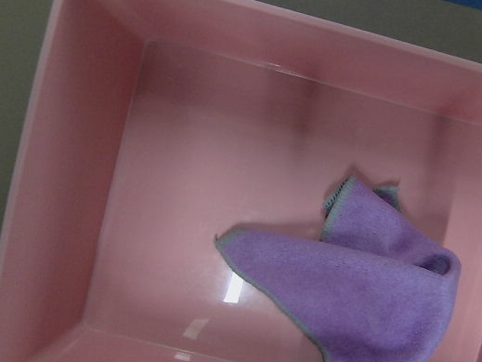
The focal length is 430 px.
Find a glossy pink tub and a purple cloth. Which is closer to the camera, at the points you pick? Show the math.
Glossy pink tub: pixel (195, 111), depth ~ 31.1 cm
Purple cloth: pixel (368, 291), depth ~ 28.3 cm
Depths: 28.3 < 31.1
Closer: purple cloth
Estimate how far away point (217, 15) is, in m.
0.24
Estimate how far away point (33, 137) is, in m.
0.22
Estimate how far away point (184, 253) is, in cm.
31.8
